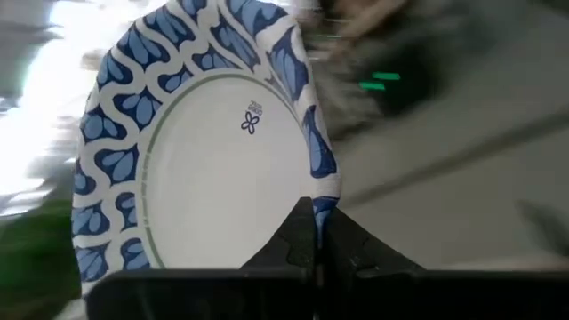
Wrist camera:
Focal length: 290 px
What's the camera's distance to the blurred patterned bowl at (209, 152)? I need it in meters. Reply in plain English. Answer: Roughly 0.173 meters from the viewpoint.
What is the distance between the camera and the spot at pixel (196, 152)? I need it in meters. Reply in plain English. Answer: Depth: 0.178 meters.
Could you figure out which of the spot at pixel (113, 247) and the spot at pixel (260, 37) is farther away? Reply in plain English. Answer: the spot at pixel (113, 247)
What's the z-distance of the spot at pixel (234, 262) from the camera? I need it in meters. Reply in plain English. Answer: It's roughly 0.157 meters from the lens.
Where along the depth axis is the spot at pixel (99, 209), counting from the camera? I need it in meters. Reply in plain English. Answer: About 0.177 meters.
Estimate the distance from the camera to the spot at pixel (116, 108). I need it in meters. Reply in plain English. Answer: Roughly 0.178 meters from the viewpoint.
